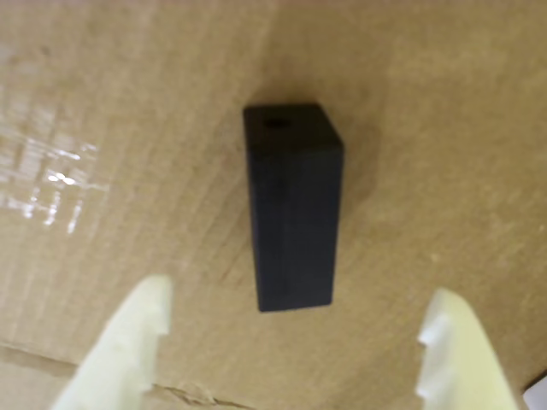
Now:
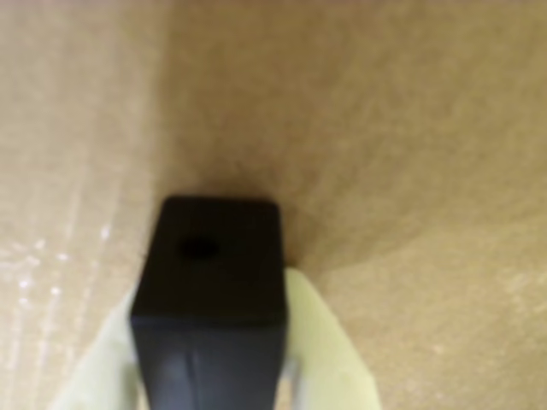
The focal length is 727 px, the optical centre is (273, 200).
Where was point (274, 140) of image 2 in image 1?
[341, 62]
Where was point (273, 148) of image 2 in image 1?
[340, 68]
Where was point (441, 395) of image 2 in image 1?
[433, 306]
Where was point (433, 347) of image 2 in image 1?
[431, 255]
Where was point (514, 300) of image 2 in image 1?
[491, 215]
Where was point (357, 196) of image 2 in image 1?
[390, 112]
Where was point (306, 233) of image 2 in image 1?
[352, 141]
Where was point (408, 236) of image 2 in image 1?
[422, 150]
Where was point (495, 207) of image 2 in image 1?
[482, 131]
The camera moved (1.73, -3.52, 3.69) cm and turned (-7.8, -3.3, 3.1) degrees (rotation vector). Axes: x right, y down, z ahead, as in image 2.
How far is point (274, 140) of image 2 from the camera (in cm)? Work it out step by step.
Same point in image 1: (341, 62)
Lens distortion: small
Without the rotation = (341, 62) rotated by (7.8, 3.3, -3.1) degrees = (376, -50)
Parallax in y = -50 - 140 = -190 px
Pixels from centre = -50 - 200 = -250 px
Depth = (focal length · move down - pixels from centre · move ahead) / parallax = (727 · (-3.52) - (-250) · 3.69) / (-190) = (-2559.04 - (-922.5)) / (-190) = -1636.54 / (-190) = 8.6 cm
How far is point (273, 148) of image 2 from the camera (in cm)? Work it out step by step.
Same point in image 1: (340, 68)
Lens distortion: small
Without the rotation = (340, 68) rotated by (7.8, 3.3, -3.1) degrees = (375, -44)
Parallax in y = -44 - 148 = -192 px
Pixels from centre = -44 - 200 = -244 px
Depth = (focal length · move down - pixels from centre · move ahead) / parallax = (727 · (-3.52) - (-244) · 3.69) / (-192) = (-2559.04 - (-900.36)) / (-192) = -1658.68 / (-192) = 8.6 cm
